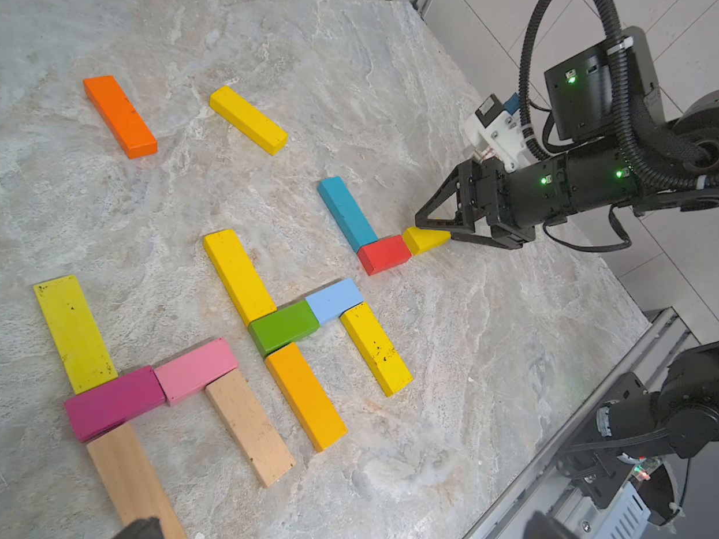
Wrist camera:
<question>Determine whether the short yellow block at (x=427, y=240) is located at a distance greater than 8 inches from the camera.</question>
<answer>Yes</answer>
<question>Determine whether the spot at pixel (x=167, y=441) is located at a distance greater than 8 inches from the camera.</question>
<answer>Yes</answer>
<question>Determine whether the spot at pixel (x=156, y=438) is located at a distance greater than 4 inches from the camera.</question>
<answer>Yes</answer>
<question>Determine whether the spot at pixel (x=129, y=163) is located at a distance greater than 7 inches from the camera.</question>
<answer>Yes</answer>
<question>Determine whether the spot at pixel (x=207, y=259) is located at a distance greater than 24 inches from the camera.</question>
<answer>No</answer>
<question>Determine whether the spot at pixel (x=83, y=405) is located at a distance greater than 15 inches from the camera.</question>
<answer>No</answer>
